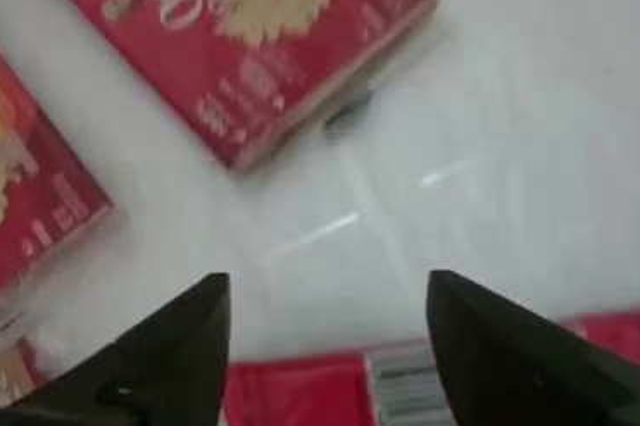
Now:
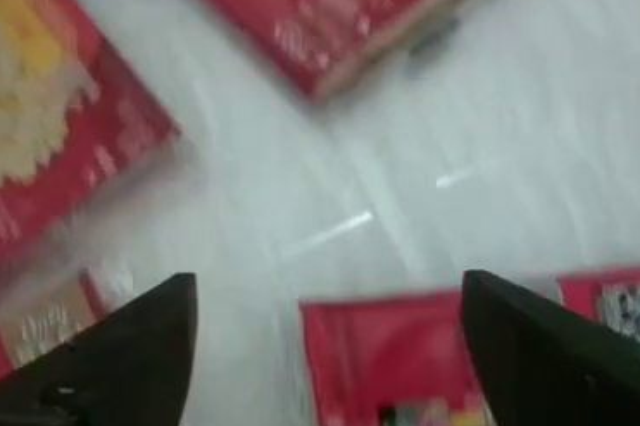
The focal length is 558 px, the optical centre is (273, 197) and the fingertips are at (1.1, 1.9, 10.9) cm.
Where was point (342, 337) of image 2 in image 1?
[256, 396]
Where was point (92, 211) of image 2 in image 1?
[29, 280]
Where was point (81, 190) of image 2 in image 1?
[20, 260]
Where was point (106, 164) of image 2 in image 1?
[42, 235]
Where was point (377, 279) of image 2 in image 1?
[286, 342]
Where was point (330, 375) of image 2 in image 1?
out of view
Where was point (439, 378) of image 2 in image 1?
out of view
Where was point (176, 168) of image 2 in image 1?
[108, 238]
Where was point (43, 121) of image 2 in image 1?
out of view
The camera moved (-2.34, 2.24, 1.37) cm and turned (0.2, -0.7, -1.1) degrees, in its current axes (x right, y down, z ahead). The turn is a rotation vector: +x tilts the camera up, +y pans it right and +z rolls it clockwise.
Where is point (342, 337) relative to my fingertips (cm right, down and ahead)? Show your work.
Same point in image 1: (256, 396)
Lens distortion: small
Without the rotation = (256, 396) rotated by (-0.2, 0.7, 1.1) degrees = (259, 398)
Parallax in x = 259 - 342 = -83 px
Pixels from centre = 259 - 273 = -14 px
Depth = (focal length * move right - pixels from centre * move ahead) / parallax = (558 * (-2.34) - (-14) * 1.37) / (-83) = (-1305.72 - (-19.18)) / (-83) = -1286.54 / (-83) = 15.5 cm
Right of the camera = (x - centre x) * depth / focal length = (342 - 273) * 15.5 / 558 = 1.9 cm
Down from the camera = (y - centre y) * depth / focal length = (337 - 197) * 15.5 / 558 = 3.9 cm
Offset = (right, down, depth) - fingertips = (1.9, 3.9, 15.5) - (1.1, 1.9, 10.9) = (0.8, 2.0, 4.6) cm
Between the fingers? no
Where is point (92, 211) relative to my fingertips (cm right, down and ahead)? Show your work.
Same point in image 1: (29, 280)
Lens distortion: small
Without the rotation = (29, 280) rotated by (-0.2, 0.7, 1.1) degrees = (35, 277)
Parallax in y = 277 - 211 = 66 px
Pixels from centre = 277 - 197 = 80 px
Depth = (focal length * move down - pixels from centre * move ahead) / parallax = (558 * 2.24 - 80 * 1.37) / 66 = (1249.92 - 109.6) / 66 = 1140.32 / 66 = 17.3 cm
Right of the camera = (x - centre x) * depth / focal length = (92 - 273) * 17.3 / 558 = -5.6 cm
Down from the camera = (y - centre y) * depth / focal length = (211 - 197) * 17.3 / 558 = 0.4 cm
Offset = (right, down, depth) - fingertips = (-5.6, 0.4, 17.3) - (1.1, 1.9, 10.9) = (-6.7, -1.5, 6.4) cm
Between the fingers? no
